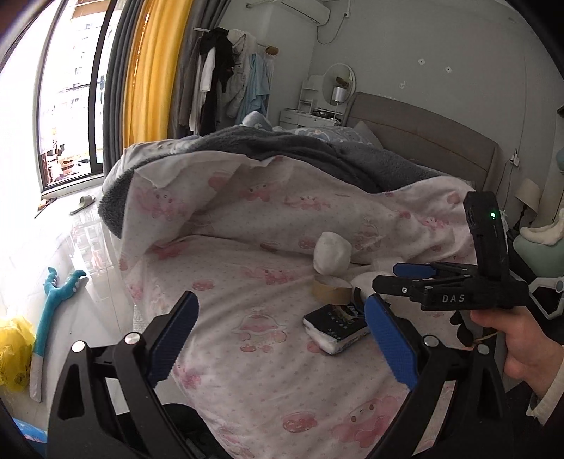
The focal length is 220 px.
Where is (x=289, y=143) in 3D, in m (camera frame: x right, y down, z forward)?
(0.017, -0.182, 0.411)

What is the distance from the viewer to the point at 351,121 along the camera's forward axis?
190.3 centimetres

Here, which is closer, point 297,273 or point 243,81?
point 297,273

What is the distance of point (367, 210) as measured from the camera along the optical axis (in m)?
0.357

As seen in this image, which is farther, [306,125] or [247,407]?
[306,125]

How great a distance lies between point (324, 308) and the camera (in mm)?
239

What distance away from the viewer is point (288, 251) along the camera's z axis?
0.349 m

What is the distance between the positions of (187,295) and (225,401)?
0.139 metres

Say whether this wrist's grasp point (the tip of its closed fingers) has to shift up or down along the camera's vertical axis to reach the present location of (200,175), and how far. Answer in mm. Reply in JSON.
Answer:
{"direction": "up", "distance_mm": 115}

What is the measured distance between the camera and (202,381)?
7.13 inches

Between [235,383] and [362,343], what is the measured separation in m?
0.143

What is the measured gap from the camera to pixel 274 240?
34.2cm

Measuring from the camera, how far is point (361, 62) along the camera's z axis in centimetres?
171.7

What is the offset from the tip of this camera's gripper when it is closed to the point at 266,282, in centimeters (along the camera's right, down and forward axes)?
(-1.8, 2.9, 14.8)

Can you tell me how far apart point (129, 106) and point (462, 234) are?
2.006m

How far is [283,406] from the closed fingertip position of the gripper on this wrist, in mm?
119

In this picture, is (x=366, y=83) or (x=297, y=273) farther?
(x=366, y=83)

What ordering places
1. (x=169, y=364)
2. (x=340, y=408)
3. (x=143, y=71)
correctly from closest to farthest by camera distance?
1. (x=169, y=364)
2. (x=340, y=408)
3. (x=143, y=71)

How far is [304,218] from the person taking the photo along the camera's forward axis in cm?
33.6

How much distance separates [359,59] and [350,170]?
2.316 metres

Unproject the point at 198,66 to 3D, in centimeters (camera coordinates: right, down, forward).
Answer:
(-63.7, -130.4, 122.1)

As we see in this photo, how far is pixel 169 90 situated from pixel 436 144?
229.8 cm

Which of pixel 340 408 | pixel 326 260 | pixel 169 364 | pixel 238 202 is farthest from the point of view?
pixel 238 202

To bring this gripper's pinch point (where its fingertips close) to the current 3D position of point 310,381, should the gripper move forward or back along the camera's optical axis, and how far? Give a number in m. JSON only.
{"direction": "forward", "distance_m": 0.038}

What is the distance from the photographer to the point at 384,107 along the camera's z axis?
168.6 centimetres

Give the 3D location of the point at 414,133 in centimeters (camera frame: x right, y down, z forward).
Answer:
(119.2, -89.0, 151.1)

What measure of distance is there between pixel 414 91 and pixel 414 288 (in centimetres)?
228.7
